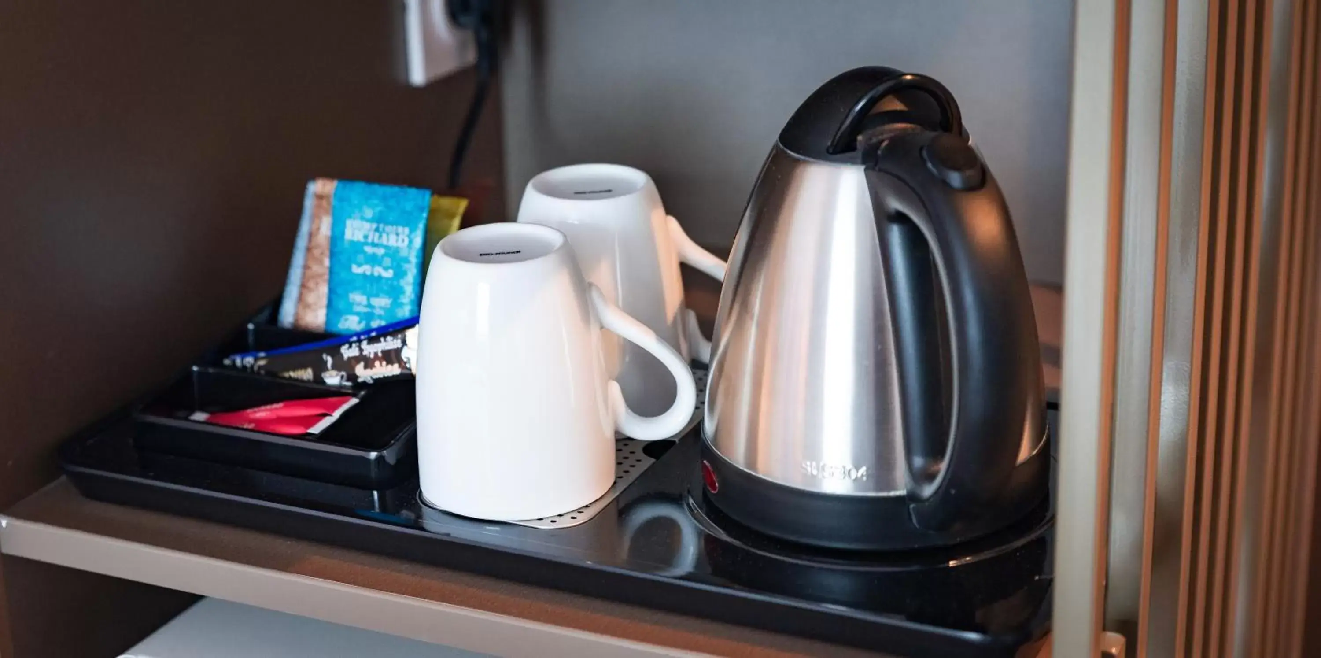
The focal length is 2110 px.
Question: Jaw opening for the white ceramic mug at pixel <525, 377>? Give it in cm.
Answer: 11.2 centimetres.

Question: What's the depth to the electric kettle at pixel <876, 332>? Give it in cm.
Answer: 83.2 centimetres.

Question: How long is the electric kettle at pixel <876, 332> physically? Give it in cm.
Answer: 19.0 centimetres.

